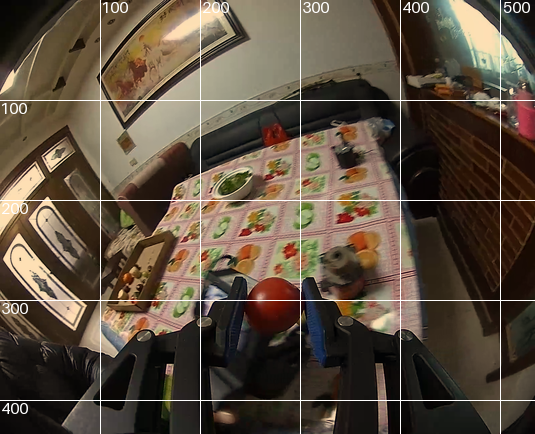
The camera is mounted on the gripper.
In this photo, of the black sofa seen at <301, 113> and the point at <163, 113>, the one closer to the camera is the black sofa seen at <301, 113>.
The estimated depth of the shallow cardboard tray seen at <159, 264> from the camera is 55.8 centimeters.
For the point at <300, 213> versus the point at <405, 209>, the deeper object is the point at <300, 213>.
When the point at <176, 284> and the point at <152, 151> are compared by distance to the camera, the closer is the point at <176, 284>.
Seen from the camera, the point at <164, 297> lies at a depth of 46.2 centimeters.
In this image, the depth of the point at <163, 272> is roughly 54.5 centimeters.
